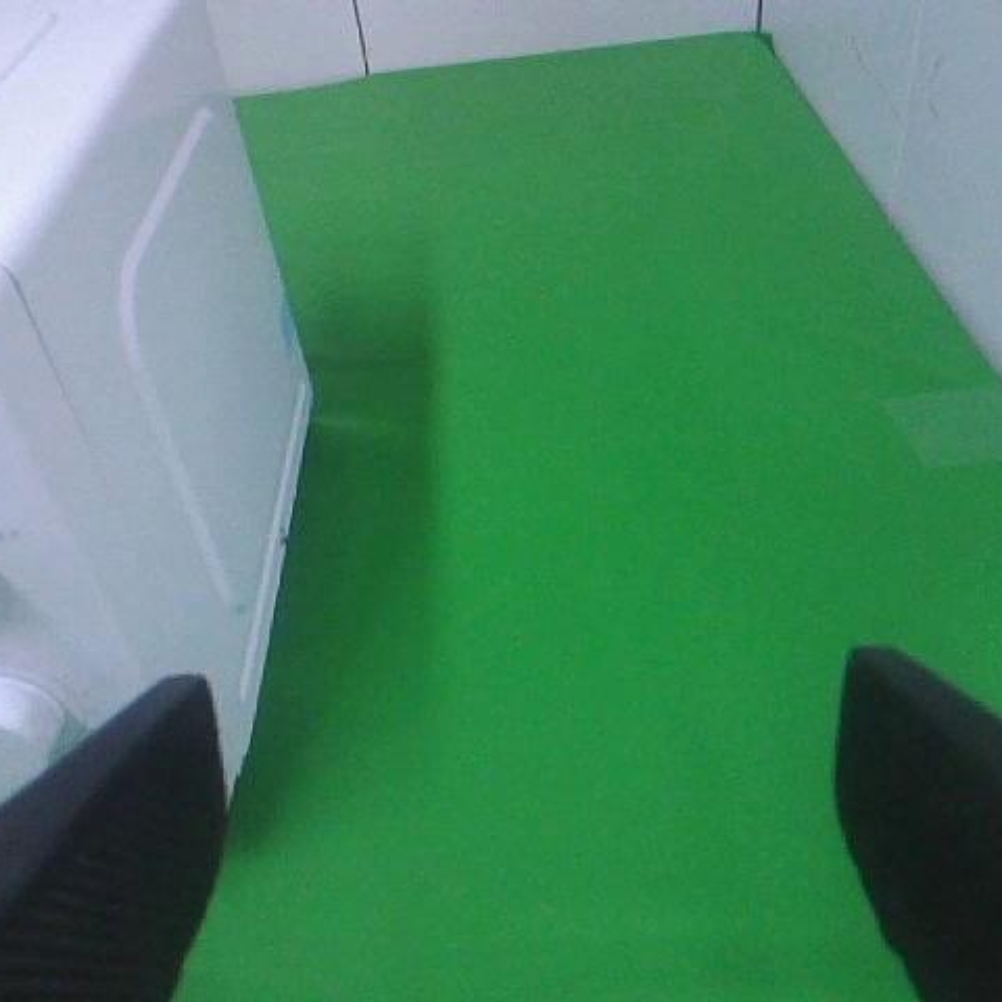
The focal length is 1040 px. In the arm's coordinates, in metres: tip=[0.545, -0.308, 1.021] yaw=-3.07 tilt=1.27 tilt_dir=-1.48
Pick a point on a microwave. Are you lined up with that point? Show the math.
Microwave: at (28, 418)
Spot straight below the gripper: below the image
Offset right in the image ≈ -0.124 m
Offset up in the image ≈ 0.147 m
Image right, in the arm's axes = (cos(yaw), sin(yaw)) = (cos(-3.07), sin(-3.07)) = (-0.997, -0.072)
Image up, in the arm's axes = (-sin(yaw), cos(yaw)) = (0.072, -0.997)
Move = offset right * image right + offset up * image up = -0.124 * (-0.997, -0.072) + 0.147 * (0.072, -0.997) = (0.134, -0.138) m
Goal = tip + move = (0.545, -0.308) + (0.134, -0.138) = (0.679, -0.446) m
Length of the move = sqrt(0.134^2 + (-0.138)^2) = 0.192 m
Lined up (within 0.02 m)? 0.192 >= 0.02, so no
